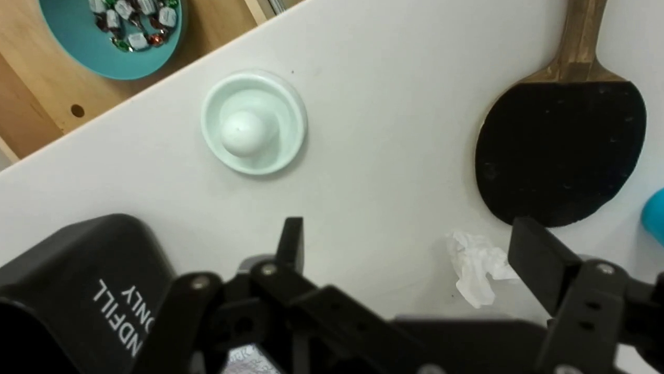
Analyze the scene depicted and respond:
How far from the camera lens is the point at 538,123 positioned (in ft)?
1.17

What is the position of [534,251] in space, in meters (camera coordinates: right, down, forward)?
(0.074, 0.024, 0.140)

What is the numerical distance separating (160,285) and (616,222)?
0.50 m

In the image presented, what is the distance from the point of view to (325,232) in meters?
0.43

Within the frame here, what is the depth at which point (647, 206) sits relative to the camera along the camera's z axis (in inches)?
15.44

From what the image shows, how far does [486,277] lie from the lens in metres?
0.44

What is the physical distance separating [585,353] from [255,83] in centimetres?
32.9

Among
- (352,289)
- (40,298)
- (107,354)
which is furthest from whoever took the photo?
(352,289)

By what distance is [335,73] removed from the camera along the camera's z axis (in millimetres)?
358

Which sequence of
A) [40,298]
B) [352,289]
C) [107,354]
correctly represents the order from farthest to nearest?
[352,289]
[107,354]
[40,298]

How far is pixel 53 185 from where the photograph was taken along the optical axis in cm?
42.8

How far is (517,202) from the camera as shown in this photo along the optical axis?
39.1cm

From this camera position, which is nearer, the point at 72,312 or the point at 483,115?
the point at 72,312

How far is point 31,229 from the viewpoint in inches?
17.99

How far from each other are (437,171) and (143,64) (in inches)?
15.15

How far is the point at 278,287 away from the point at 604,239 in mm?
436

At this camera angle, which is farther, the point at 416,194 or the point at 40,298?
the point at 416,194

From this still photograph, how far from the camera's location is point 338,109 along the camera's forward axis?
37.2 centimetres

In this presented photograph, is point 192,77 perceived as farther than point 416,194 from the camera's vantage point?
No

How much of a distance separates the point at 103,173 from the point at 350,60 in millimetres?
291

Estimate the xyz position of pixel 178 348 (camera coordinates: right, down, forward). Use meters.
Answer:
(-0.034, 0.035, 0.084)

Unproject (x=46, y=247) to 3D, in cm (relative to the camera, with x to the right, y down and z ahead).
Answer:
(-27.1, 5.8, 36.6)

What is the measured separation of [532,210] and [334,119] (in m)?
0.22
